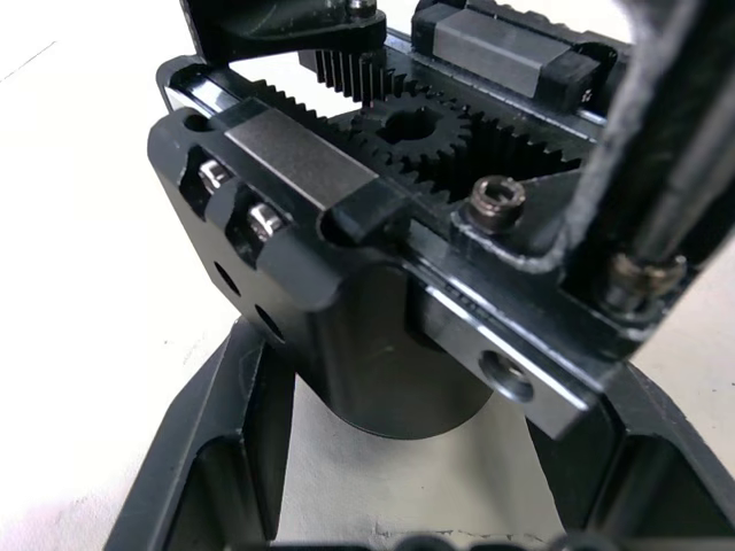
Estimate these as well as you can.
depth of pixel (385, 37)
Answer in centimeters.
8 centimeters

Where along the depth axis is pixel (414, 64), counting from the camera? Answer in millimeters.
72 millimeters

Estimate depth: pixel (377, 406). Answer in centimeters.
7 centimeters

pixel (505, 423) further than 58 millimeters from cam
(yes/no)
yes

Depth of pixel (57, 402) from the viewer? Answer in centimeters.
10 centimeters

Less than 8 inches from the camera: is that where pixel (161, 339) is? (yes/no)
yes

